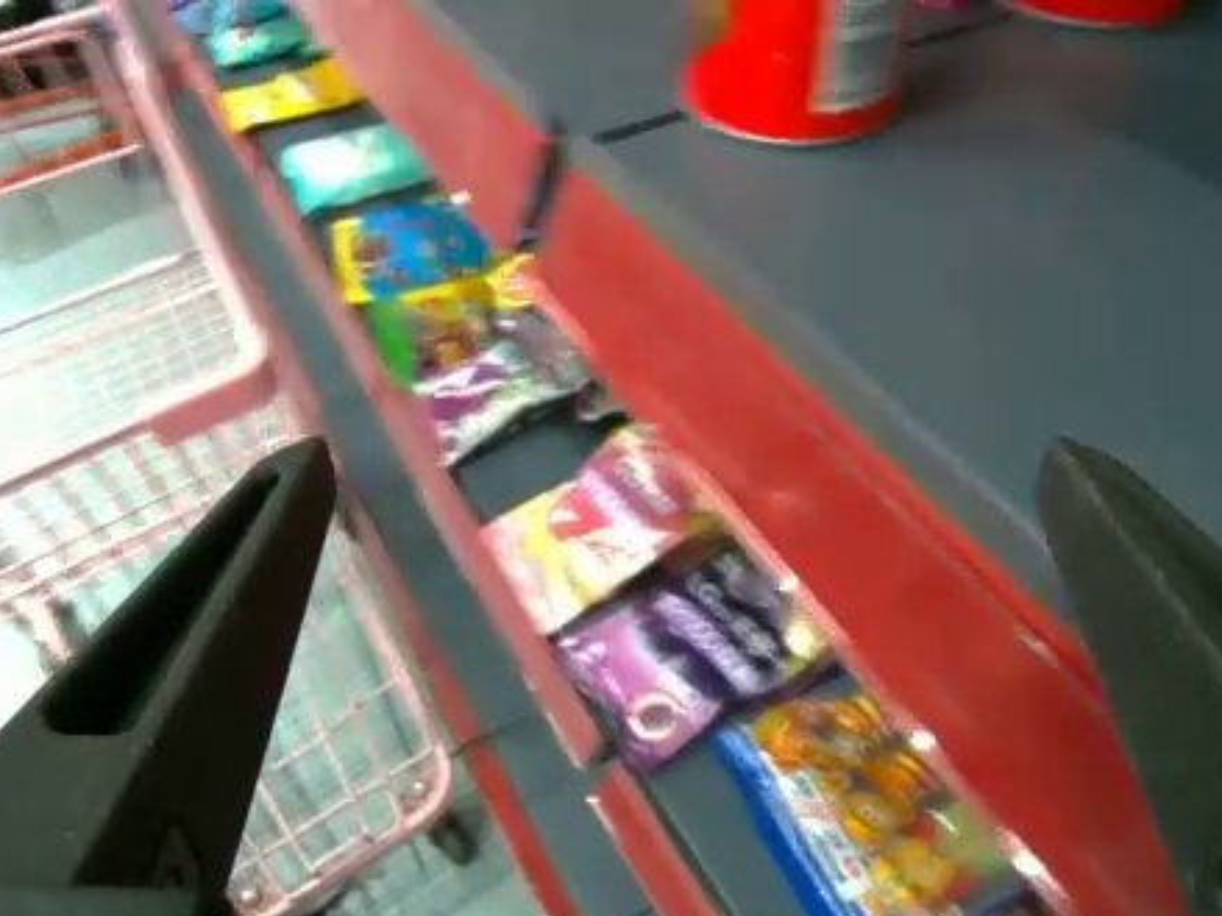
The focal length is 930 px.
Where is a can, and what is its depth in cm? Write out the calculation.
Position in the image: (794, 70)
Edges: (688, 72), (900, 72)
Apparent size = 900 - 688 = 212 px
True size ≈ 6.3 cm
Depth = focal length × true size / apparent size = 930 × 6.3 / 212 = 27.6 cm
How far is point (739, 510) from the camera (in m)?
0.232
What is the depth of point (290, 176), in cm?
98.8
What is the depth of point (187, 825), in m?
0.085
